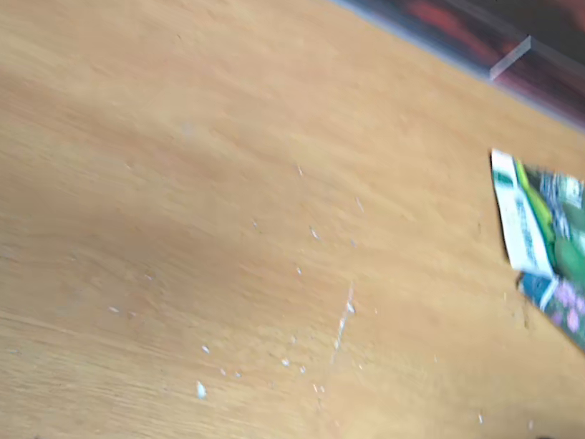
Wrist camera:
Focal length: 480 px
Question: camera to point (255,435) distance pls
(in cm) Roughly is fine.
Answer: Roughly 28 cm

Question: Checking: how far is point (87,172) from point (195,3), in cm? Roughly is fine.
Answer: Roughly 18 cm

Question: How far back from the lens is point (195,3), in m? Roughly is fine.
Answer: Roughly 0.39 m

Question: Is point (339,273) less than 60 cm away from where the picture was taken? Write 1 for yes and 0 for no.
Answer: 1

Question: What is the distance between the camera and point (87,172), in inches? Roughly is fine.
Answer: Roughly 12 in

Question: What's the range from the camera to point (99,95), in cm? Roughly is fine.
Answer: Roughly 32 cm

